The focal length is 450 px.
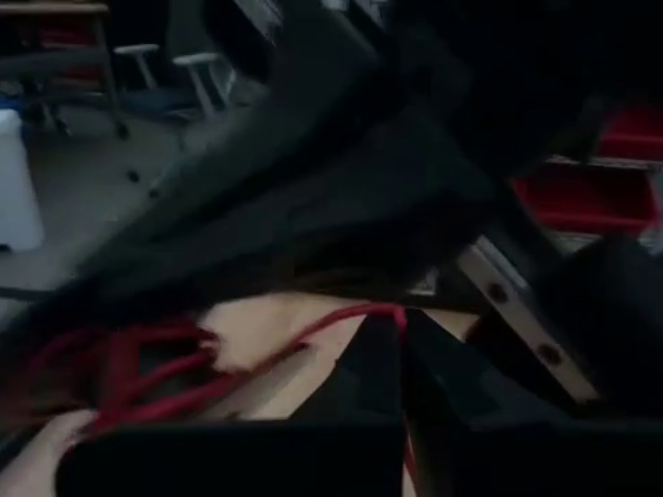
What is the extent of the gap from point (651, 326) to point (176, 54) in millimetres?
3064

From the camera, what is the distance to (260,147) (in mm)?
105

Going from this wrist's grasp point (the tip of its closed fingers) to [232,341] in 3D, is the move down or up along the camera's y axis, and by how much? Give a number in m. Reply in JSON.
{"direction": "down", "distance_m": 0.085}

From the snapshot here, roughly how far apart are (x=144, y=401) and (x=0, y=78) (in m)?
3.630

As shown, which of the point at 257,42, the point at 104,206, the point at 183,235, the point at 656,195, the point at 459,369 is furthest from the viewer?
the point at 104,206

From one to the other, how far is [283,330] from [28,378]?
1.427 ft

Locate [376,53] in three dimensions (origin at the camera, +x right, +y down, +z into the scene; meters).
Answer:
(0.011, -0.048, 0.109)

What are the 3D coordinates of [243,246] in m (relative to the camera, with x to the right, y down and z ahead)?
(-0.018, 0.000, 0.095)

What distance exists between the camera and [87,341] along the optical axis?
95 mm

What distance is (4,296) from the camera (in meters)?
1.900

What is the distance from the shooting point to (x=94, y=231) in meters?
2.411

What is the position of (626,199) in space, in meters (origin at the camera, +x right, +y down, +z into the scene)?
(1.266, -0.211, 1.821)

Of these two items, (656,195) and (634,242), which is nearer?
(634,242)

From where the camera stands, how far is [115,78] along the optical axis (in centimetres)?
349.2

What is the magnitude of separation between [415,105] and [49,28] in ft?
13.976

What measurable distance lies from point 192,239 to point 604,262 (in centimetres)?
9.4

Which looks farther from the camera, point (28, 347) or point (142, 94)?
point (142, 94)

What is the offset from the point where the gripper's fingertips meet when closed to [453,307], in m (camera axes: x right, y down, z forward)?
(0.136, 0.054, 0.443)

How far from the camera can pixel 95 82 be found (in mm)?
3712

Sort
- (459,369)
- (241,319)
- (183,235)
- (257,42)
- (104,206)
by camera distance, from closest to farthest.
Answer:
(459,369), (183,235), (257,42), (241,319), (104,206)

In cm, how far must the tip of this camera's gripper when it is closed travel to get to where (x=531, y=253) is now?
4.2

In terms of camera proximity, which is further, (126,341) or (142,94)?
(142,94)

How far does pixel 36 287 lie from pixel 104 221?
63.7 centimetres

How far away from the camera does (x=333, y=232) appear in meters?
0.101

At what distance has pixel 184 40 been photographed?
8.941ft

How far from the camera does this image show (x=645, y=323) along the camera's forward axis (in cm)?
9.5

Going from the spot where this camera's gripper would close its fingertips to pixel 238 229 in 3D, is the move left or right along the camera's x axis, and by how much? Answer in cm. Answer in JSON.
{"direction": "left", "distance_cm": 3.8}
